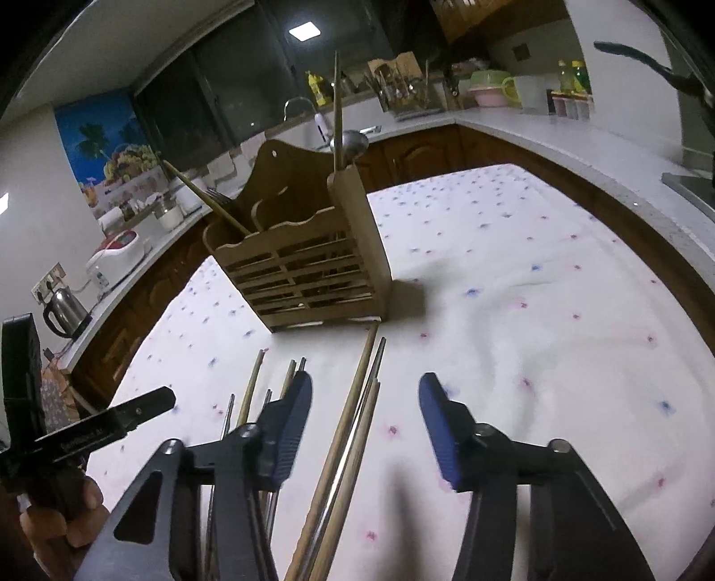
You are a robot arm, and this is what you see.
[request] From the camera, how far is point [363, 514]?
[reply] Looks like 0.133 m.
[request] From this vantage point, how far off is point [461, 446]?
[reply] I'd estimate 0.071 m.
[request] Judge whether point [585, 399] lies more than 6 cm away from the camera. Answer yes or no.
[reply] Yes
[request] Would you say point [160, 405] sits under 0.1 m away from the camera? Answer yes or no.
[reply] No
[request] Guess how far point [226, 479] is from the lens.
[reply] Roughly 0.055 m from the viewpoint.
